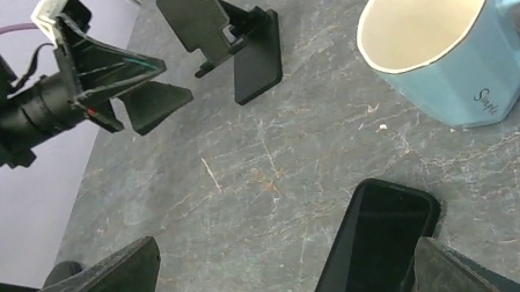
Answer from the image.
Input: Is the separation between the black phone stand seen at (207, 23) and the tool tip below 900 mm? (yes/no)
Output: Yes
Input: How far left or right of the fingertips is the light blue cup? I need it in millimetres.
Output: 94 mm to the right, approximately.
Input: if the hand moves 200 mm straight ahead, does it still fall short of the light blue cup
(yes/no)
Output: No
